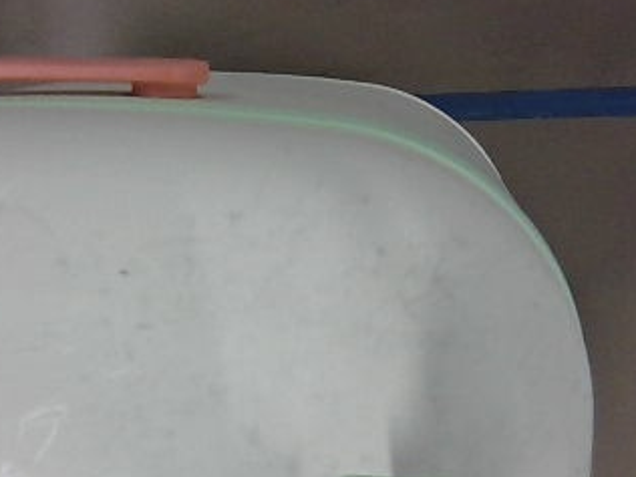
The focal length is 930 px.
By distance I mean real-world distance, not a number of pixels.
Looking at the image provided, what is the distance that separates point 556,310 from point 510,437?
2.5 centimetres

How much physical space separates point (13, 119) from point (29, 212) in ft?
0.068

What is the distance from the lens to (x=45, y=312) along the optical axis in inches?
6.61

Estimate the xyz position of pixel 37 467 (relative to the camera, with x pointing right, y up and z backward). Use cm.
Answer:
(-5.3, -4.3, -17.4)

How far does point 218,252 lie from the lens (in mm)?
164

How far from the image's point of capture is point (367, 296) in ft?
0.535

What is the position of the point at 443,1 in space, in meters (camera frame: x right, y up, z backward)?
(0.043, 0.082, -0.323)

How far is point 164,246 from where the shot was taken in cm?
16.5

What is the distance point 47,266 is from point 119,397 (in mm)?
27

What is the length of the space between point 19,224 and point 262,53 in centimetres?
18.2

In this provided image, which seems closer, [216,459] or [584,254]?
[216,459]

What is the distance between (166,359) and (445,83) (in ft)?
0.634

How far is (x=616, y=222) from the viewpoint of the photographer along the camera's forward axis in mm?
335

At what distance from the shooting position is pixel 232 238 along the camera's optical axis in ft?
0.537

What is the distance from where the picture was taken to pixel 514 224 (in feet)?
0.570

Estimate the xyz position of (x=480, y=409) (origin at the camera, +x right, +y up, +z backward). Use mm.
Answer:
(29, -31, -167)

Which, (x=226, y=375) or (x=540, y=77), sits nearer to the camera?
(x=226, y=375)

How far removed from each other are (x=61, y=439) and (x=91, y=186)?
0.048m

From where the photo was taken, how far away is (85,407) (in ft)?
0.560

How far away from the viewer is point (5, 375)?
0.561 feet

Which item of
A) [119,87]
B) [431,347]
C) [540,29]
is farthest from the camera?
[540,29]

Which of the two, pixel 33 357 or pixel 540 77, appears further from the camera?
pixel 540 77

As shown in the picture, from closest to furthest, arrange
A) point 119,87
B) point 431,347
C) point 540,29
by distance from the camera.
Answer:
point 431,347
point 119,87
point 540,29
